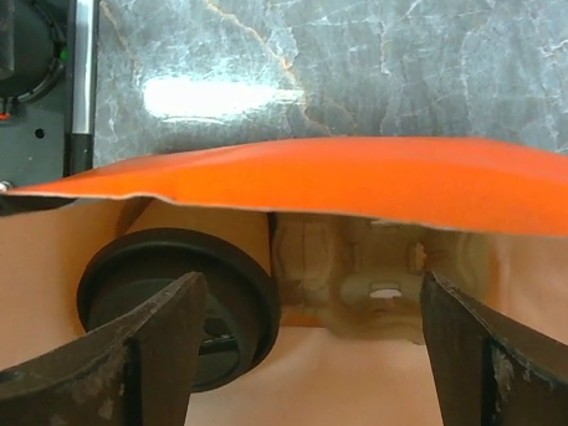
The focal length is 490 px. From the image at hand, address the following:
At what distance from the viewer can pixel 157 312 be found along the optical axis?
0.113 meters

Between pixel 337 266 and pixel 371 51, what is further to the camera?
pixel 371 51

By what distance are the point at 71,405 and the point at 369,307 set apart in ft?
0.732

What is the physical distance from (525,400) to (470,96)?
0.290 m

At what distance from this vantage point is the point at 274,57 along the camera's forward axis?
1.058ft

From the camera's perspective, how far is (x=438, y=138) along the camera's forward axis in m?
0.320

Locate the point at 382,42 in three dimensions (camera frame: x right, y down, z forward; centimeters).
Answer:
(6.6, -11.4, 32.3)

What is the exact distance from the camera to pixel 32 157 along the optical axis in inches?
12.32

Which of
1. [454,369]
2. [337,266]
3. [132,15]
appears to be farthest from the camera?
[132,15]

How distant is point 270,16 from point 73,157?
15.6 cm

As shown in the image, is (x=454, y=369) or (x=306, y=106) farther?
(x=306, y=106)

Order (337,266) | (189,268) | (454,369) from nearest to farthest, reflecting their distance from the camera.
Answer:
(454,369)
(189,268)
(337,266)

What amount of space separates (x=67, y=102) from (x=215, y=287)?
0.192 m

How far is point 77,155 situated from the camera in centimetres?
32.1

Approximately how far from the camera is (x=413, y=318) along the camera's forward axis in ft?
0.895

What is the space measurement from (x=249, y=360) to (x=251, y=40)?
0.694 ft

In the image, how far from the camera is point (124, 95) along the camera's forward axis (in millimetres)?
322

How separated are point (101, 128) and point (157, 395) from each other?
253mm

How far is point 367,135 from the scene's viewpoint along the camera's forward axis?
327mm

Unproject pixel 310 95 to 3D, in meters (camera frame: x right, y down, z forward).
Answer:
(0.018, -0.079, 0.324)

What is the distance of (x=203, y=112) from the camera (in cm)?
32.4

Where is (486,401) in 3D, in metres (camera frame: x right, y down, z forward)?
(0.039, 0.037, 0.091)
